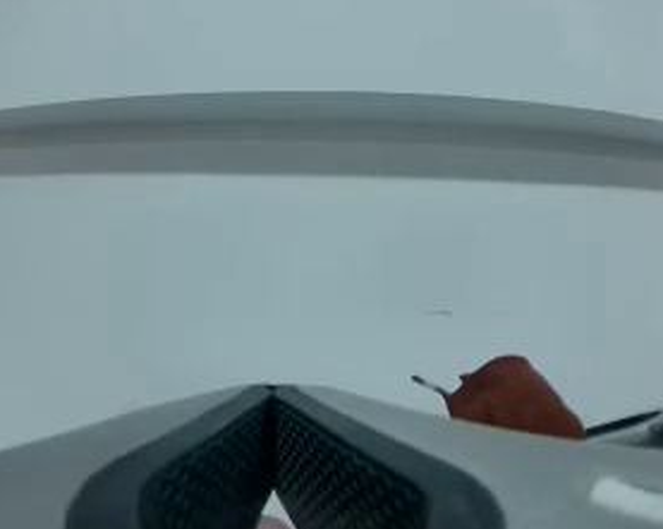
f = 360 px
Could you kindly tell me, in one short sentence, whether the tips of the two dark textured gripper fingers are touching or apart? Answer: The tips of the gripper fingers are touching.
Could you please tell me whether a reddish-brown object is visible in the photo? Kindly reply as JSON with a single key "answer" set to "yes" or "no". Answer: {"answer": "yes"}
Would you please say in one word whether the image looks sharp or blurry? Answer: Blurry
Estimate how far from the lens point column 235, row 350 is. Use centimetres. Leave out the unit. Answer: 79.4
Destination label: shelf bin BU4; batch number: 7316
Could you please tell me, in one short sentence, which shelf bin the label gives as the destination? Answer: The destination is shelf bin BU4.
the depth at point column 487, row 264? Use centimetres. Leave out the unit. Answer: 85.2
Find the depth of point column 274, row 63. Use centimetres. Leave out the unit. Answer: 70.2
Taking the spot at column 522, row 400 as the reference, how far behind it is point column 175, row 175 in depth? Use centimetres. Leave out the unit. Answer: 59.4
